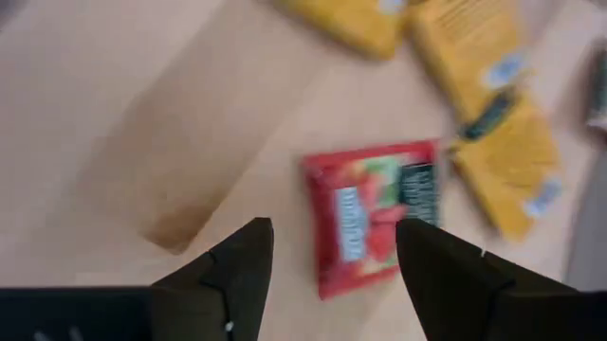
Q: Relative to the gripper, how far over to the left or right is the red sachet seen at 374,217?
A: Laterally, the red sachet seen at 374,217 lies away from the gripper tips by 0.020 m right.
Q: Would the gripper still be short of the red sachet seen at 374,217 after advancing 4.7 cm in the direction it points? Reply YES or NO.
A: NO
